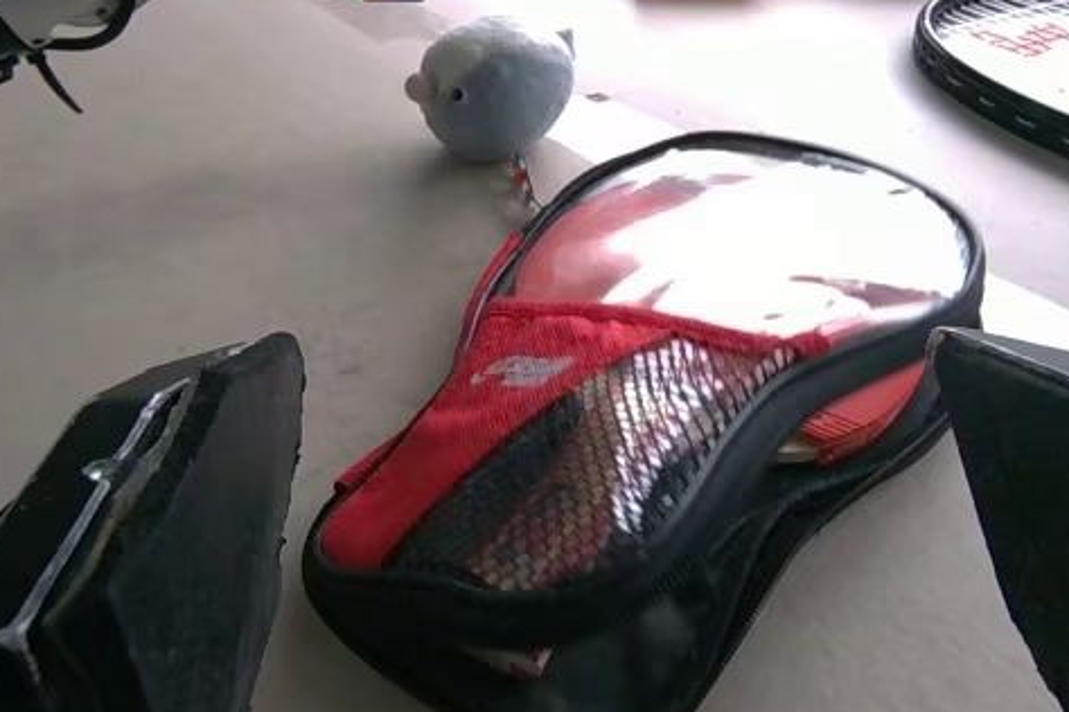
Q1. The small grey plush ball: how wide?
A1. 7.5cm

